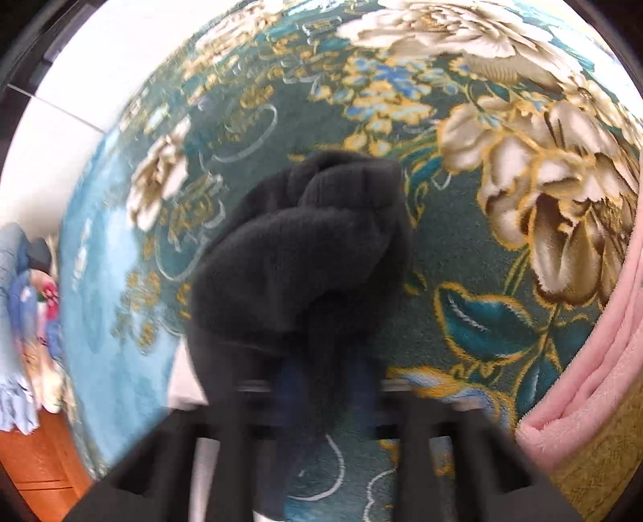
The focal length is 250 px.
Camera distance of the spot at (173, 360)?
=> Somewhere near 6.7 in.
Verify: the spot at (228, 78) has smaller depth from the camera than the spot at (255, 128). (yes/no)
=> no
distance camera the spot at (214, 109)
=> It's about 8.3 in away.
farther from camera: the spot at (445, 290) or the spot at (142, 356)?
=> I'd go with the spot at (142, 356).
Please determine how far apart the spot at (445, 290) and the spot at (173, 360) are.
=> I'd say 7.9 in.
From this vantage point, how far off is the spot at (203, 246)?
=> Depth: 6.8 in.
